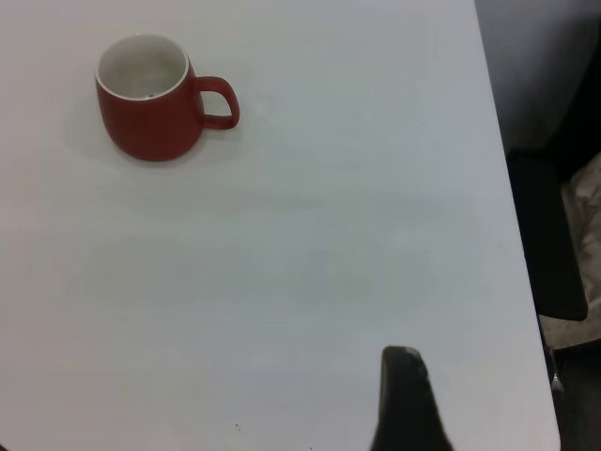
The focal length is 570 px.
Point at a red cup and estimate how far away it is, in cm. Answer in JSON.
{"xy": [149, 100], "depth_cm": 47.5}
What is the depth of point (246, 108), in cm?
59.0
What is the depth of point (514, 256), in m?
0.52
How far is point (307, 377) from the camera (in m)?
0.46
